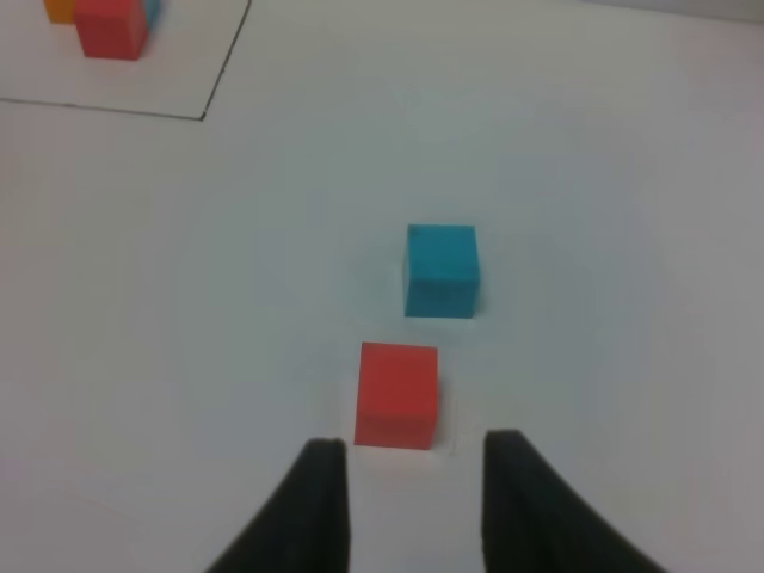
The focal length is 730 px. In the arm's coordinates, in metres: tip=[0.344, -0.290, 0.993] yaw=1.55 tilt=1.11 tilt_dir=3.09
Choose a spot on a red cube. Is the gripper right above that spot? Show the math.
Red cube: at (396, 393)
Spot straight below the gripper: below the picture
Gap right in the picture ≈ 0.023 m
Gap up in the picture ≈ 0.141 m
Picture right, in the arm's axes = (cos(yaw), sin(yaw)) = (cos(1.55), sin(1.55)) = (0.021, 1.000)
Picture up, in the arm's axes = (-sin(yaw), cos(yaw)) = (-1.000, 0.021)
Move = gap right × picture right + gap up × picture up = 0.023 × (0.021, 1.000) + 0.141 × (-1.000, 0.021) = (-0.141, 0.026) m
Target = tip + move = (0.344, -0.290) + (-0.141, 0.026) = (0.203, -0.264) m
Distance to move = √((-0.141)² + 0.026²) = 0.143 m
Lined up (within 0.02 m)? 0.143 ≥ 0.02, so no
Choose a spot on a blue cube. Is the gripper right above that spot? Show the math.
Blue cube: at (443, 269)
Spot straight below the gripper: below the picture
Gap right in the picture ≈ 0.051 m
Gap up in the picture ≈ 0.219 m
Picture right, in the arm's axes = (cos(yaw), sin(yaw)) = (cos(1.55), sin(1.55)) = (0.021, 1.000)
Picture up, in the arm's axes = (-sin(yaw), cos(yaw)) = (-1.000, 0.021)
Move = gap right × picture right + gap up × picture up = 0.051 × (0.021, 1.000) + 0.219 × (-1.000, 0.021) = (-0.218, 0.056) m
Target = tip + move = (0.344, -0.290) + (-0.218, 0.056) = (0.126, -0.234) m
Distance to move = √((-0.218)² + 0.056²) = 0.225 m
Lined up (within 0.02 m)? 0.225 ≥ 0.02, so no
